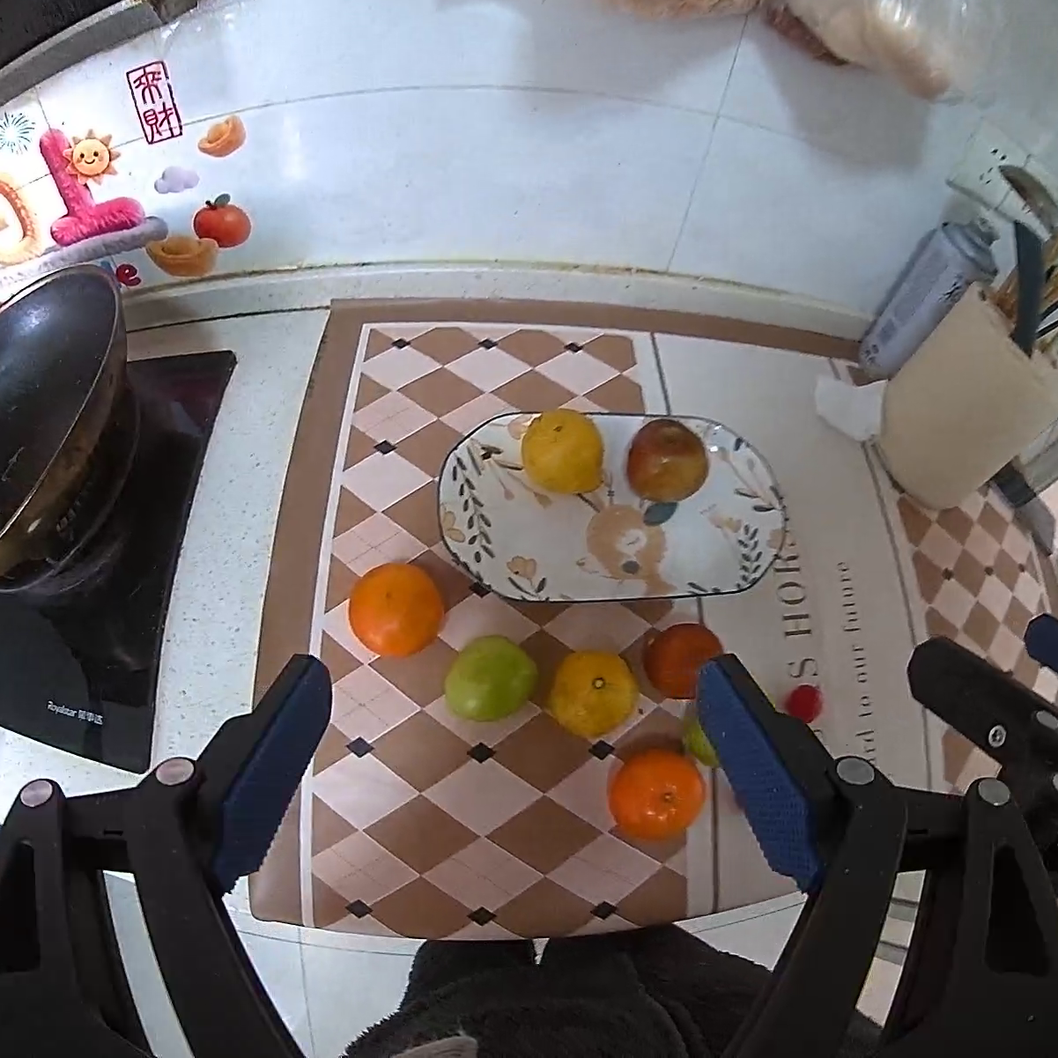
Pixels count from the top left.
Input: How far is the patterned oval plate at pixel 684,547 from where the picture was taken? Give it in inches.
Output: 15.8
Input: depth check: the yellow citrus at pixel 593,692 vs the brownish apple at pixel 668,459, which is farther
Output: brownish apple
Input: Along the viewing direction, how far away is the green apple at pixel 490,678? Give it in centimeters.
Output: 31.5
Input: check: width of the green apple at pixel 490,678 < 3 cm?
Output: No
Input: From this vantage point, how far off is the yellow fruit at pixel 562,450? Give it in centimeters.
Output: 37.0
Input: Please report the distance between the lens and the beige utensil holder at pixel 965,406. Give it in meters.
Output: 0.346
